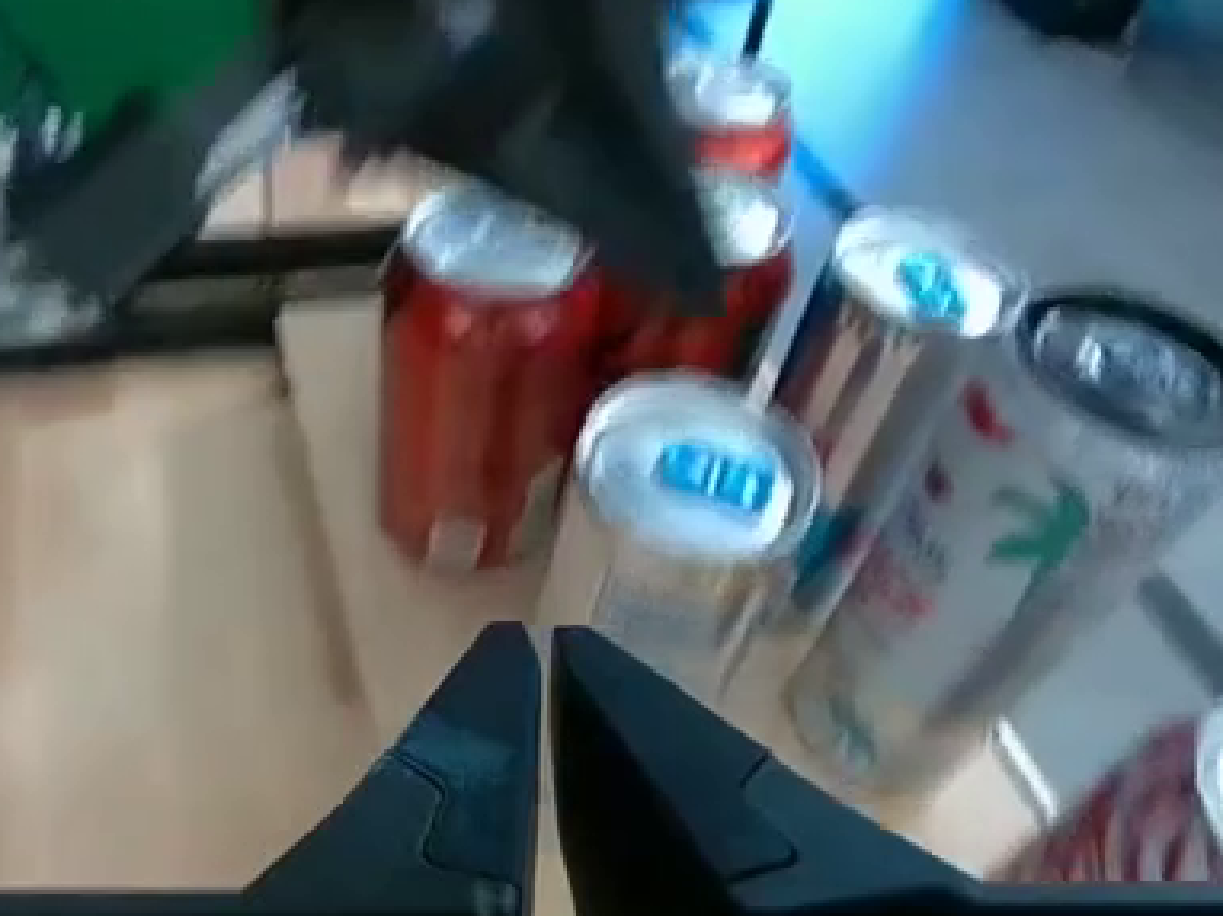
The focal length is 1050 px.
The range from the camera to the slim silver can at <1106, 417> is 0.214 metres.
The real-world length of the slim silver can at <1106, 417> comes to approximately 0.153 metres.
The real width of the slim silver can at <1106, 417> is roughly 0.053 metres.
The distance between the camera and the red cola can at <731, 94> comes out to 0.366 metres.
